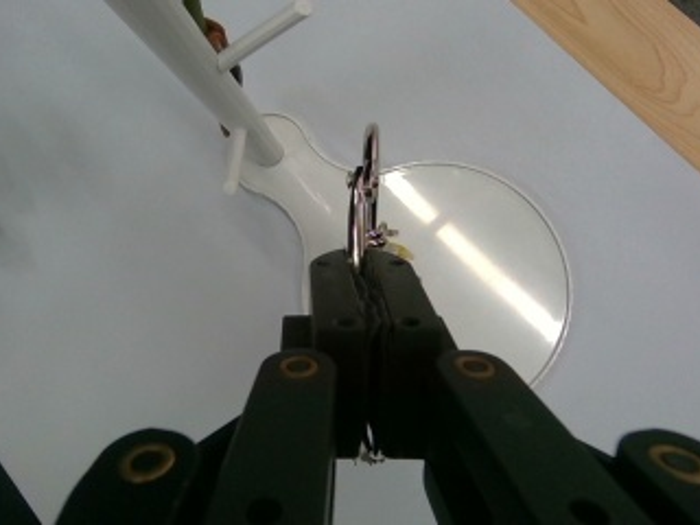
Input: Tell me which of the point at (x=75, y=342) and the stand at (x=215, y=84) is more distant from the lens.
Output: The point at (x=75, y=342)
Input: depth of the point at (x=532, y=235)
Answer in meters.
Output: 0.309 meters
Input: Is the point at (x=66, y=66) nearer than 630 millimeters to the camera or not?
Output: Yes
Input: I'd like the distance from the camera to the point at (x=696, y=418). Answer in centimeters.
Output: 30.4 centimeters
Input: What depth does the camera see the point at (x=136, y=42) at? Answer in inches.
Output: 13.9 inches
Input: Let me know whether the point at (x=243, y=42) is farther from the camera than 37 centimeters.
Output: No
